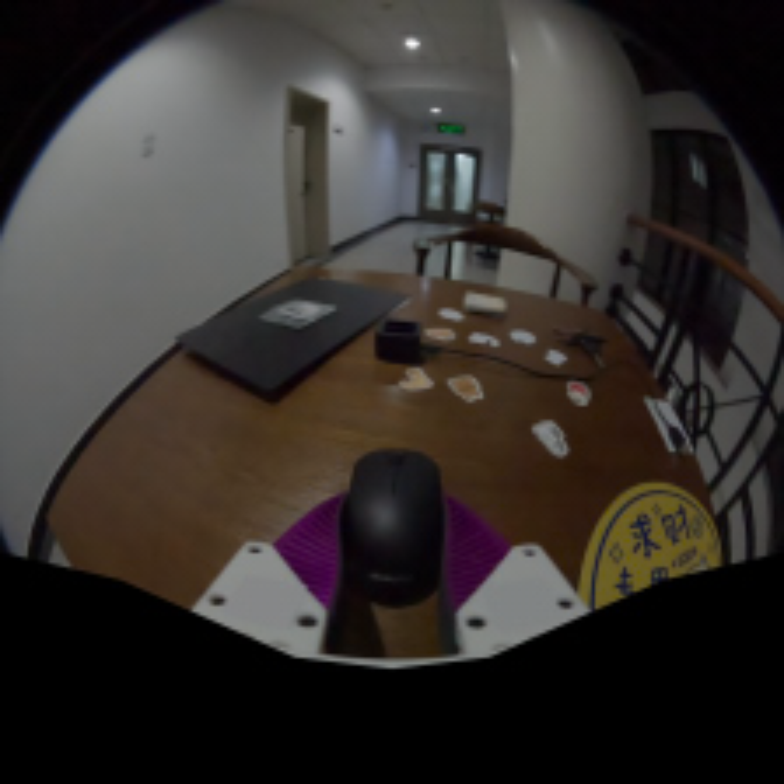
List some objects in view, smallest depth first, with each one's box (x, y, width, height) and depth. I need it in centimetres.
- paper sticker: [532, 420, 38, 38]; 25.9 cm
- paper sticker: [567, 382, 25, 24]; 31.0 cm
- paper sticker: [448, 374, 35, 28]; 31.6 cm
- paper sticker: [399, 368, 35, 24]; 32.2 cm
- small black box: [374, 318, 50, 46]; 33.7 cm
- black laptop: [178, 280, 228, 122]; 35.3 cm
- paper sticker: [546, 350, 21, 18]; 37.0 cm
- paper sticker: [511, 329, 25, 17]; 41.2 cm
- paper sticker: [259, 301, 77, 28]; 42.3 cm
- wooden chair: [413, 224, 185, 84]; 109.1 cm

